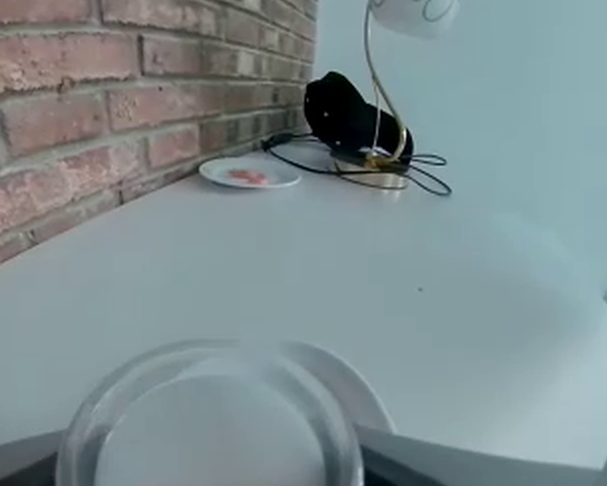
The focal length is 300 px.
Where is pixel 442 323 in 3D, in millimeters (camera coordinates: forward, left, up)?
(233, -110, -59)

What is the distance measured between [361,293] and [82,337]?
0.208 m

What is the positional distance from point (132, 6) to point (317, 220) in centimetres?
31.8

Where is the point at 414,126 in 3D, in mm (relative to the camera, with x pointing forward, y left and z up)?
(827, -309, 312)

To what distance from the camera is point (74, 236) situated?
0.242 m

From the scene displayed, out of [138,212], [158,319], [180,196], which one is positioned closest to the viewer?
[158,319]

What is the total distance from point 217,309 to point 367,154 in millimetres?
456

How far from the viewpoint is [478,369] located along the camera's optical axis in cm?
19.7

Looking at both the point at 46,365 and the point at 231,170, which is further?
the point at 231,170

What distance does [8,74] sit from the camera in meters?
0.153

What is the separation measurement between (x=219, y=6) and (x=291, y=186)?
0.297 metres

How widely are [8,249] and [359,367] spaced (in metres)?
0.306

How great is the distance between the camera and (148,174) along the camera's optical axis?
351 mm

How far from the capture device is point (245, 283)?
0.228 metres

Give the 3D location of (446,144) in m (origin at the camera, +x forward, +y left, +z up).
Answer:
(0.819, -0.391, 0.263)

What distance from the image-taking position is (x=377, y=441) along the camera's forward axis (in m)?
0.088

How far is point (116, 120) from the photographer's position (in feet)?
0.916

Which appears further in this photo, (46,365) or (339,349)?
(339,349)

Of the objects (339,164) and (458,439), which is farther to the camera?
(339,164)

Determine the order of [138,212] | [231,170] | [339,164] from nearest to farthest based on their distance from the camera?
1. [138,212]
2. [231,170]
3. [339,164]

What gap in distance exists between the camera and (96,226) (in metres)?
0.264

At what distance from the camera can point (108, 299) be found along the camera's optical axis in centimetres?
17.9

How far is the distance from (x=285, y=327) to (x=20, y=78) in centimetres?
29.5
